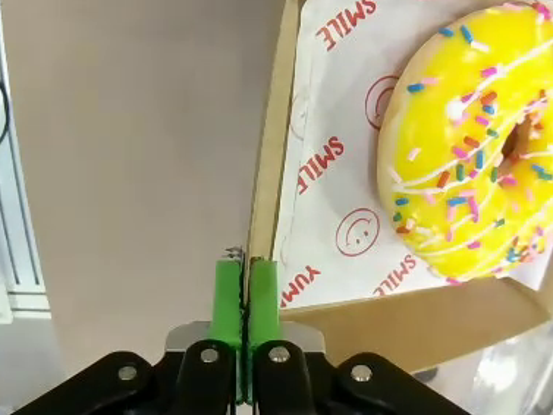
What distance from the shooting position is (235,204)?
19.48 inches

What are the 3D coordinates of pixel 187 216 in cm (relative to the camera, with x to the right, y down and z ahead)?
(-8.4, 0.9, 49.5)

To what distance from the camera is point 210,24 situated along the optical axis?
0.42m

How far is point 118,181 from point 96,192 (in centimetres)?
2.5

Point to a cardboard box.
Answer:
(267, 145)

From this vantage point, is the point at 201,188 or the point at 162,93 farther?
the point at 201,188

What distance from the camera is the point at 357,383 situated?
0.326 feet

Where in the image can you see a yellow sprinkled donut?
(495, 145)

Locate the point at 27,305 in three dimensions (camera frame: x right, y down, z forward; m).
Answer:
(-0.349, 0.144, 0.690)

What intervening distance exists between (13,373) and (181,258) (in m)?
1.53

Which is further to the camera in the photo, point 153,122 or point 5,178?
point 5,178

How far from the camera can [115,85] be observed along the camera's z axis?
433 millimetres

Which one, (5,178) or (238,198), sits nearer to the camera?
(238,198)

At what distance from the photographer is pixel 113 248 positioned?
0.50 meters

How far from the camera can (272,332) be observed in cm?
11.8

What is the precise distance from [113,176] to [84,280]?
12.2cm

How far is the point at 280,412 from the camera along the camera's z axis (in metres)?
0.09

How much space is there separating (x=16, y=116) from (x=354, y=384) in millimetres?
431

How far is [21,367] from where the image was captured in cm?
166.8
